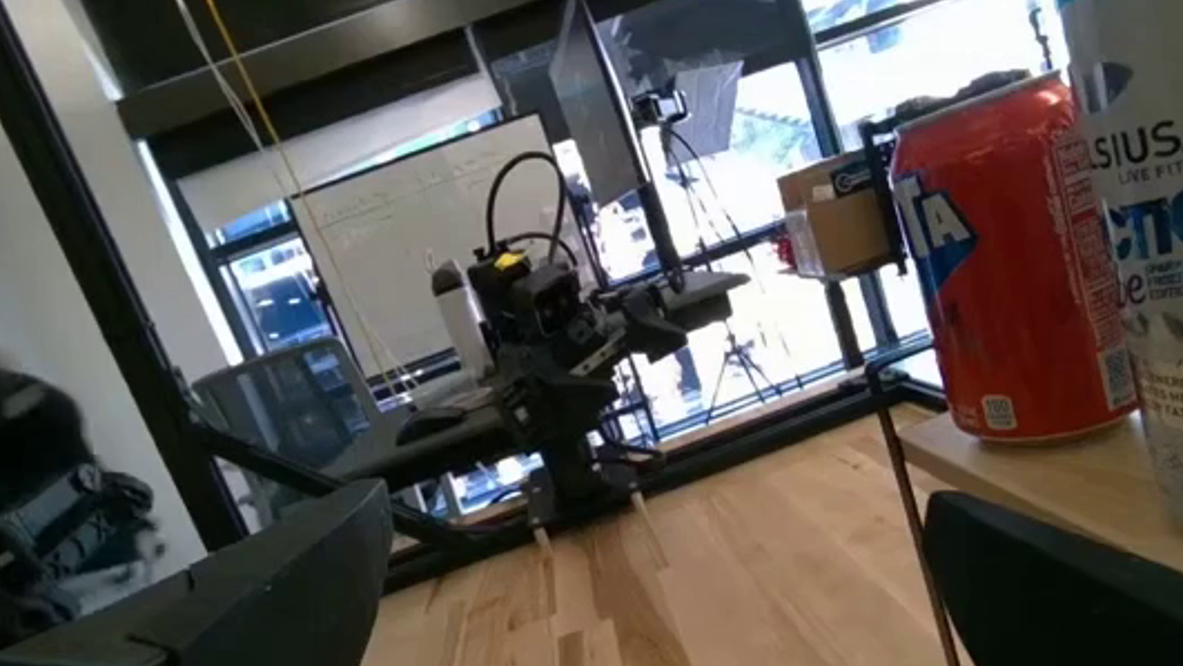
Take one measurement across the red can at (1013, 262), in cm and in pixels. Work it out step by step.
True size ≈ 11.8 cm
Endpoints: (973, 100), (1057, 437)
Apparent size = sqrt((1057 - 973)^2 + (437 - 100)^2) = 347 px
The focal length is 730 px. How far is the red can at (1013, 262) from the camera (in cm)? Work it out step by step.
Depth = focal length * true size / apparent size = 730 * 11.8 / 347 = 24.8 cm
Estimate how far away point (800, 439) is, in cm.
77.4
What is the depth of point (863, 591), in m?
0.470
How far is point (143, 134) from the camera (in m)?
3.728
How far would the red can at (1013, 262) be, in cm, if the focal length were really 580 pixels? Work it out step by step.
Depth = focal length * true size / apparent size = 580 * 11.8 / 347 = 19.7 cm
